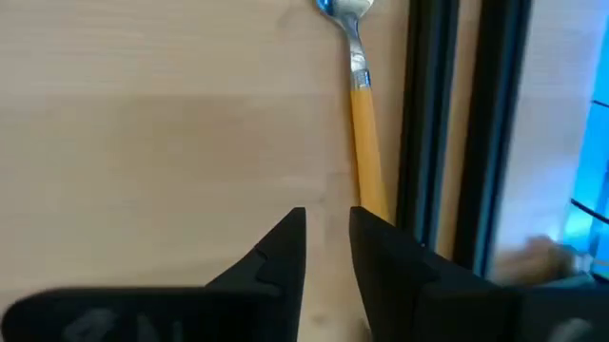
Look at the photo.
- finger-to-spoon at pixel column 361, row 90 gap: 9.6 cm
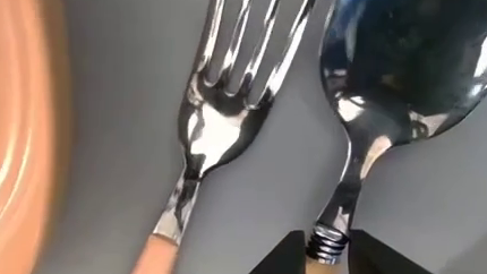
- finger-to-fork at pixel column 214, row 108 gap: 5.2 cm
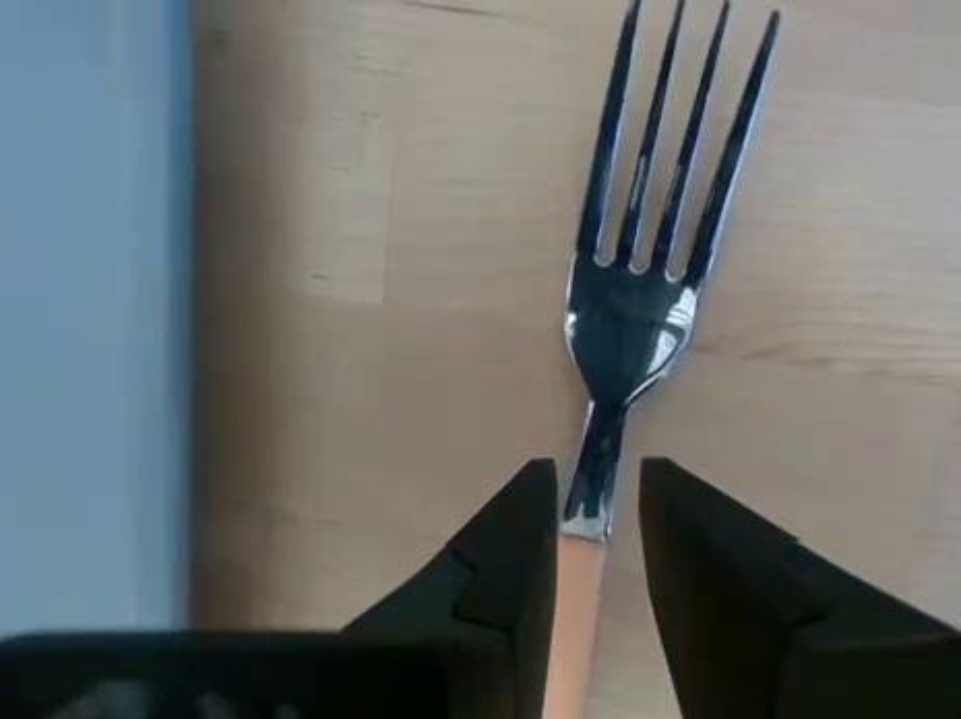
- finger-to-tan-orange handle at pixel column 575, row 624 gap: 3.4 cm
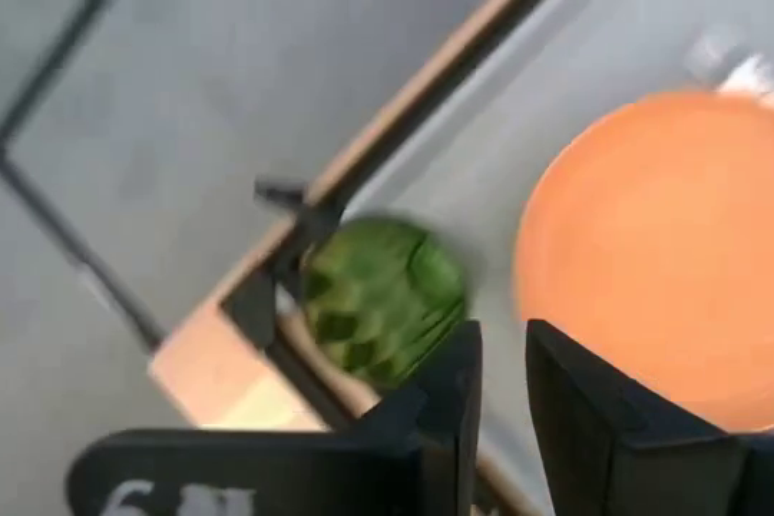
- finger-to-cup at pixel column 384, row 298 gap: 27.1 cm
